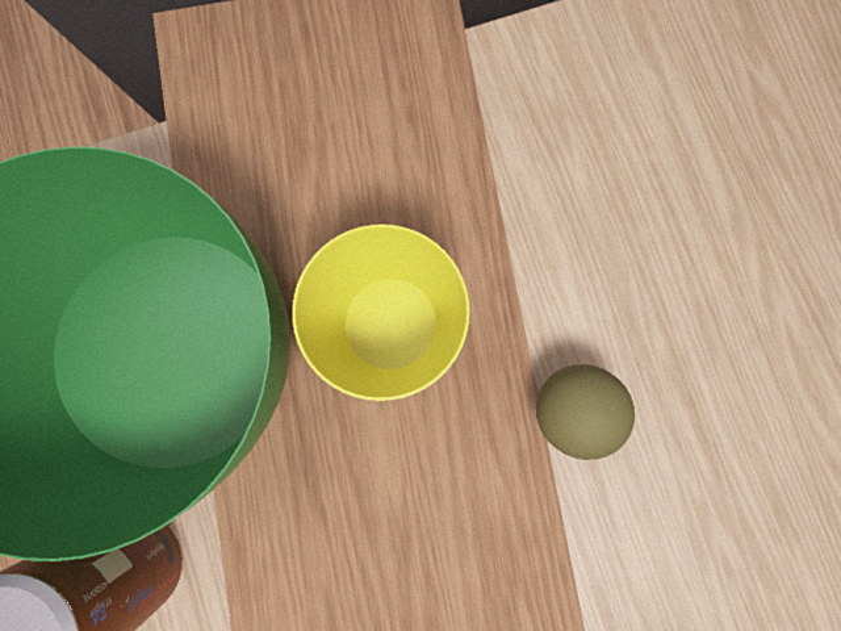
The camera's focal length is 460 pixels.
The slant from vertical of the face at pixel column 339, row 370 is 9 deg.
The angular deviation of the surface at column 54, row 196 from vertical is 8 deg.
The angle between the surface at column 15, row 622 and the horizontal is 0 deg.
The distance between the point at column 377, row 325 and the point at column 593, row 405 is 15.9 cm.
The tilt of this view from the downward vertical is 6 deg.
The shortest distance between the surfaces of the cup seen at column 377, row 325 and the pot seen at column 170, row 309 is 0.9 cm.
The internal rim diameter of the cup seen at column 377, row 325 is 9.7 cm.
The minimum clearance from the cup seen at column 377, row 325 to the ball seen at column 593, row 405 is 7.2 cm.
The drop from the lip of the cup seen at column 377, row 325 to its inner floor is 8.7 cm.
